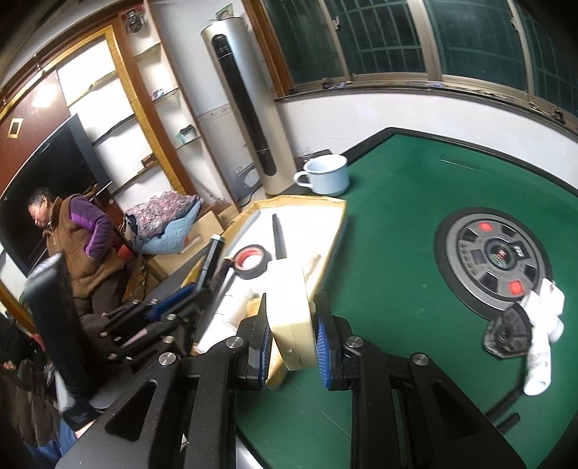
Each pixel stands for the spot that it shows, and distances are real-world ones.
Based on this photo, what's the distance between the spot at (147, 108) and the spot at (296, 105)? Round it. 4 ft
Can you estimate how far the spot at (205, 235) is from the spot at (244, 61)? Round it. 4 ft
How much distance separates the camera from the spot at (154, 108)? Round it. 4 ft
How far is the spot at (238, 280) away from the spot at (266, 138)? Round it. 5 ft
